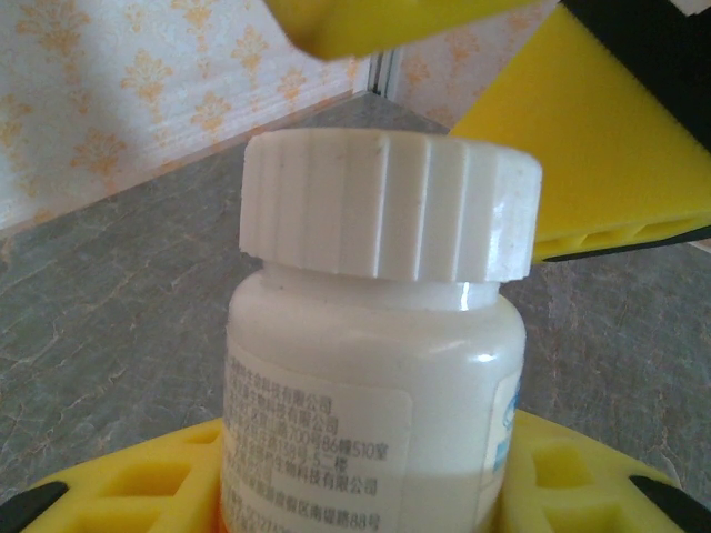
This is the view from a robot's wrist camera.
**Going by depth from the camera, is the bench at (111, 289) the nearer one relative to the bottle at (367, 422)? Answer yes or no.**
No

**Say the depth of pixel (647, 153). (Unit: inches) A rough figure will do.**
Roughly 3 in

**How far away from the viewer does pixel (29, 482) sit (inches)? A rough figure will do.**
Roughly 10 in

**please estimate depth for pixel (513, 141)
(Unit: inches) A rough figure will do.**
Roughly 4 in

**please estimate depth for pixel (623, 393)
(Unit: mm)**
Roughly 359 mm

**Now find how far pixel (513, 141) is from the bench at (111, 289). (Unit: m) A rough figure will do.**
Roughly 0.37 m

